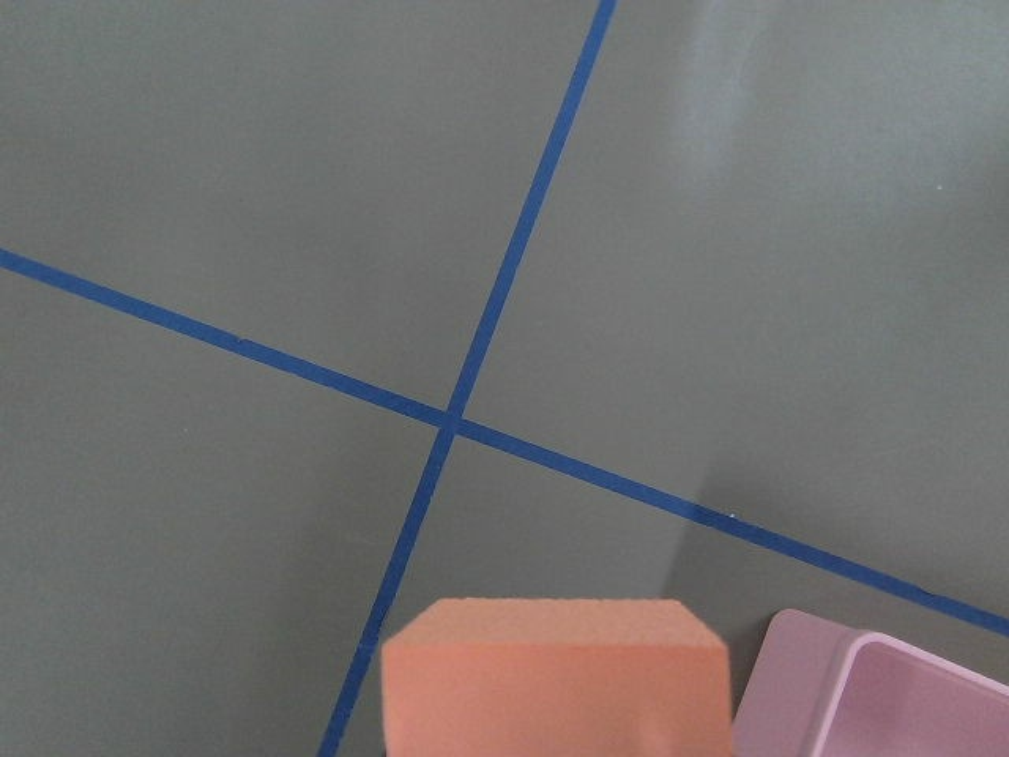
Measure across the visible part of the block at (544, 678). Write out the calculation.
Physical span ≈ 5.0 cm
Opposite edges: (382, 678), (727, 678)
Span in the image = 727 − 382 = 345 px
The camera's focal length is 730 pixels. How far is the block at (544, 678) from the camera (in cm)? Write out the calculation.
Distance from the camera = focal length × physical span / span in the image = 730 × 5.0 / 345 = 10.6 cm
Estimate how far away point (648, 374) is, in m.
0.443
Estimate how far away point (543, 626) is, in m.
0.117
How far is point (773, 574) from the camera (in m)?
0.437
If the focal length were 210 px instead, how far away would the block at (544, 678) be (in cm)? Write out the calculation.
Distance from the camera = focal length × physical span / span in the image = 210 × 5.0 / 345 = 3.0 cm
